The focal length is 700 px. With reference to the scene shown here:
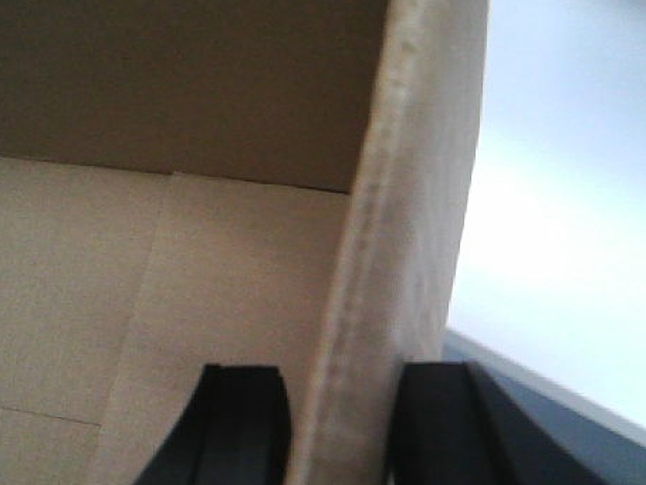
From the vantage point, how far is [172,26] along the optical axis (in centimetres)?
18.0

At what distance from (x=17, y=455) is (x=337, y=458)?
0.291 m

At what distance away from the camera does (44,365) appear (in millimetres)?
338

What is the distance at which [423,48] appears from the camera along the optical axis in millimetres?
91

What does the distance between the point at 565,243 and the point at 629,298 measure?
6.3 cm

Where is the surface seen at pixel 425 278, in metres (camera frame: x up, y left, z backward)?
(-0.006, -0.018, -0.125)

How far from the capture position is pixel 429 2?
94 millimetres

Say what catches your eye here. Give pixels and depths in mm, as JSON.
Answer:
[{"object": "white table", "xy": [619, 213], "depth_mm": 574}]

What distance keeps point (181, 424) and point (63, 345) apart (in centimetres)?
26.9

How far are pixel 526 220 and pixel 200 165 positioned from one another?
1.091 ft

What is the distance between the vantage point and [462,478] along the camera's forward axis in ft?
0.272

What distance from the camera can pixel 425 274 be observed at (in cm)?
12.4

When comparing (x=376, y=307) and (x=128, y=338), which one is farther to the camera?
(x=128, y=338)

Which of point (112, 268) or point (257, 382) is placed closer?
point (257, 382)

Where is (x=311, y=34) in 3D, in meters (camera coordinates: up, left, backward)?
(0.050, 0.003, -0.168)

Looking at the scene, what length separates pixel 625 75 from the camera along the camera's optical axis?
0.659 meters

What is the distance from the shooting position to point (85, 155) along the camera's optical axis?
336mm
